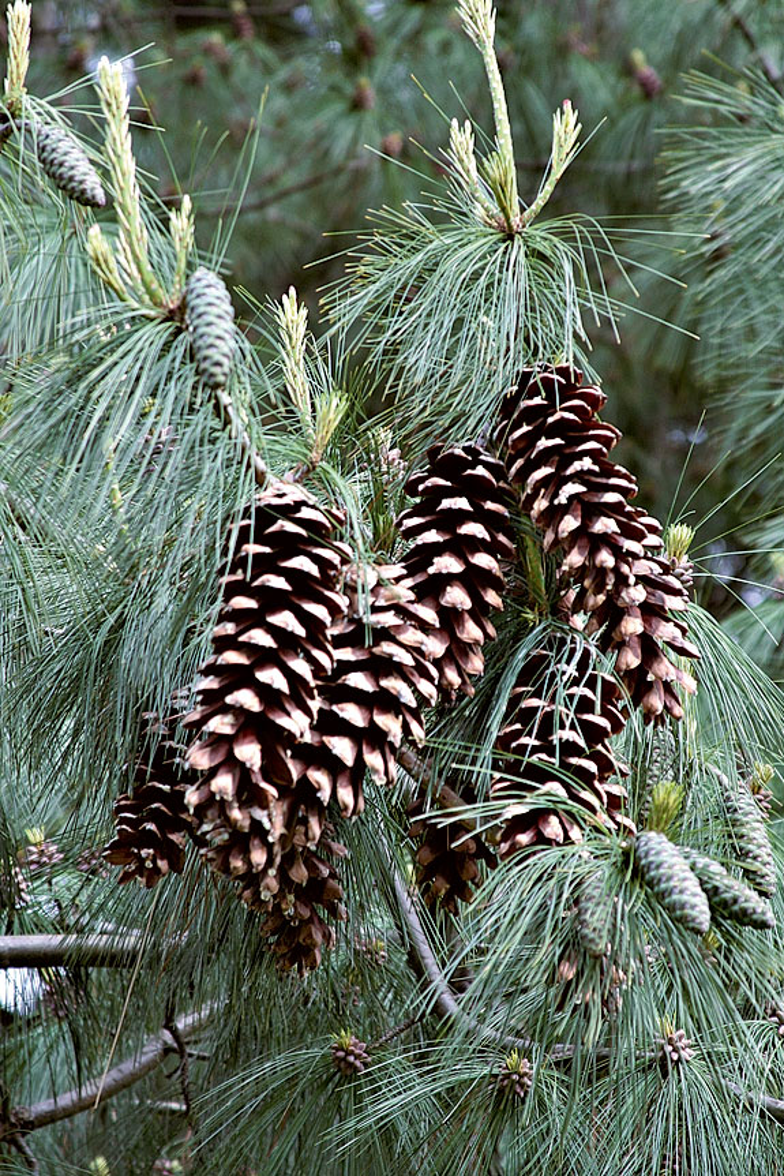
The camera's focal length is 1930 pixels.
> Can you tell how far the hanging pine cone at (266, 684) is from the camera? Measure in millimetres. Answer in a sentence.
From the viewpoint of this photo, the hanging pine cone at (266, 684) is 827 mm away.
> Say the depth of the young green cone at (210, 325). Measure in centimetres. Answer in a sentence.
The camera sees the young green cone at (210, 325) at a depth of 83.9 cm.
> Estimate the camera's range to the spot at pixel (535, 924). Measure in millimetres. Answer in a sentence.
Along the camera's viewing axis, the spot at pixel (535, 924) is 865 mm out.
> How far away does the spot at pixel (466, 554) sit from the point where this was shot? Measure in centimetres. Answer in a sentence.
From the lens, the spot at pixel (466, 554) is about 91.4 cm away.
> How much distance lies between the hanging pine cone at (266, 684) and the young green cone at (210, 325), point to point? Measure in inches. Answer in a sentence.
The vector from the hanging pine cone at (266, 684) to the young green cone at (210, 325) has a length of 6.2 in.
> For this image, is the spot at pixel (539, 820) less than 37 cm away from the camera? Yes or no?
no
